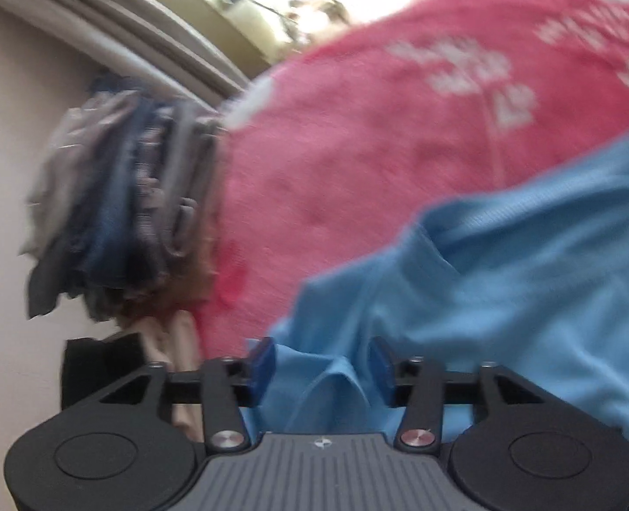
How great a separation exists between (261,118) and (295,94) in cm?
5.4

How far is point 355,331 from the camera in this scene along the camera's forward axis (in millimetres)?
190

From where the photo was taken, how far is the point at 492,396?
6.6 cm

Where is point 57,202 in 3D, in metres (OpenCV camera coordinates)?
(-0.233, -0.051, 0.226)

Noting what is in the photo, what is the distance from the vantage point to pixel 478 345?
15.2 cm

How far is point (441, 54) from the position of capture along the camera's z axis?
0.25 metres

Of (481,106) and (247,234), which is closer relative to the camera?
(481,106)

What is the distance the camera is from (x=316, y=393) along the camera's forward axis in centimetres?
14.0

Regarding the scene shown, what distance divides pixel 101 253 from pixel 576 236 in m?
0.34

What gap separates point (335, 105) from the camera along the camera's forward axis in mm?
306

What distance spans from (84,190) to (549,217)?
344mm

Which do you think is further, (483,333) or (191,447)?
(483,333)

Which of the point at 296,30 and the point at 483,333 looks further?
the point at 296,30

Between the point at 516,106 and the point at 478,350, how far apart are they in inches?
7.00

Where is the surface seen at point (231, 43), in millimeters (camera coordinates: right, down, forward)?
(-433, -1091, 1386)

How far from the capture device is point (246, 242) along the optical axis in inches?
12.19

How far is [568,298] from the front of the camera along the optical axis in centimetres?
13.2

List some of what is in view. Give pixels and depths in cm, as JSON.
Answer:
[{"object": "red floral blanket", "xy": [370, 150], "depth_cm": 25.9}]
